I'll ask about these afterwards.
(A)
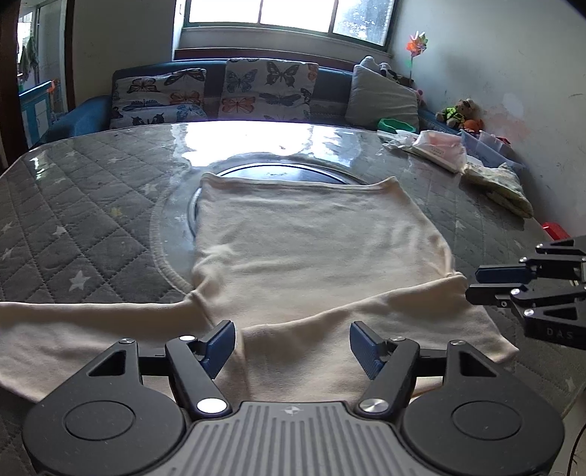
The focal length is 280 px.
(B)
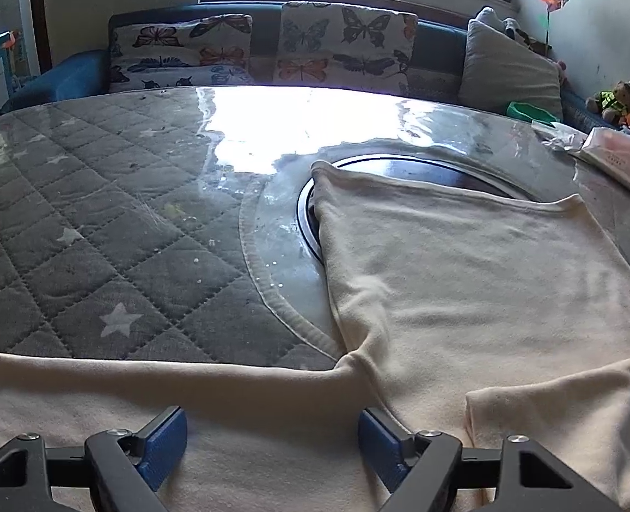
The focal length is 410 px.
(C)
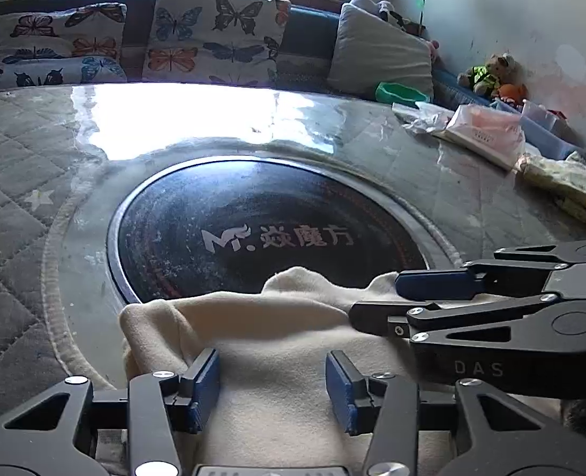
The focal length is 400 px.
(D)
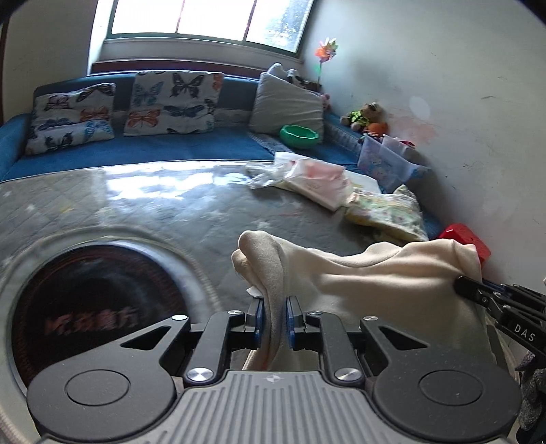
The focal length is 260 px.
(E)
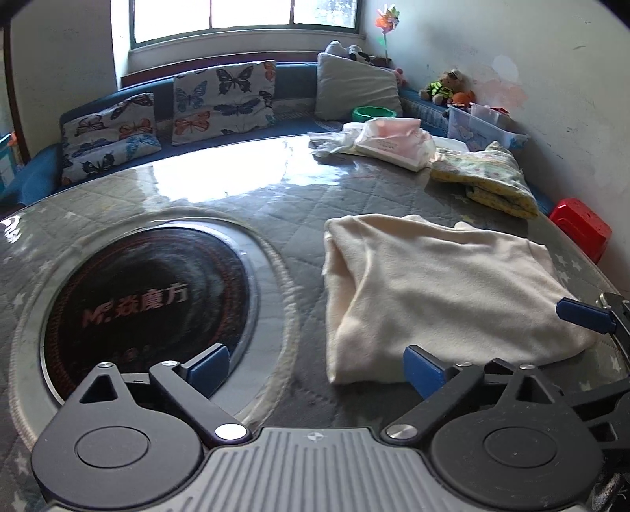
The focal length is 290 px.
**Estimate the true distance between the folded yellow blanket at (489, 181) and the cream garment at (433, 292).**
26.4cm

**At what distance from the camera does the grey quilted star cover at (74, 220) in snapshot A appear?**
26.0cm

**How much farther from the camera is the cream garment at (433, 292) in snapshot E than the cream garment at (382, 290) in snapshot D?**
3.0cm

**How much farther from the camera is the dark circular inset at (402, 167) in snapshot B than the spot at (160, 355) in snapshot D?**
31.7cm

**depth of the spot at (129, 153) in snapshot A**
40.6cm

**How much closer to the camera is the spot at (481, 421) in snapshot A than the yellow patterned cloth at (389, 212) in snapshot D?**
44.0cm

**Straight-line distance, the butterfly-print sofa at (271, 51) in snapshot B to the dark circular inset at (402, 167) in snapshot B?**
154.3cm

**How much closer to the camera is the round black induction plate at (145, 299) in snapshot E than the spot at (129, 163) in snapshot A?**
13.7cm

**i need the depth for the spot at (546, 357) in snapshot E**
18.9cm

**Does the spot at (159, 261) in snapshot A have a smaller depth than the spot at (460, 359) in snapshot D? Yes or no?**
no

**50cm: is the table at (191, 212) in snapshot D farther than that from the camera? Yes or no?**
no

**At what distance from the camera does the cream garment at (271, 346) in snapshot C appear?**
16.8cm

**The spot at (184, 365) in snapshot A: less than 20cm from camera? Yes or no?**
yes

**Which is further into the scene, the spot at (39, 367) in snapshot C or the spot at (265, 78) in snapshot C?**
the spot at (265, 78) in snapshot C

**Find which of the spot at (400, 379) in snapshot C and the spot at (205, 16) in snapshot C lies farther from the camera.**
the spot at (205, 16) in snapshot C

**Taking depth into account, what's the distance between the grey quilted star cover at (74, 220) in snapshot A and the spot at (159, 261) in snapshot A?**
14.9cm

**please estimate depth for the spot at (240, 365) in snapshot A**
15.6cm

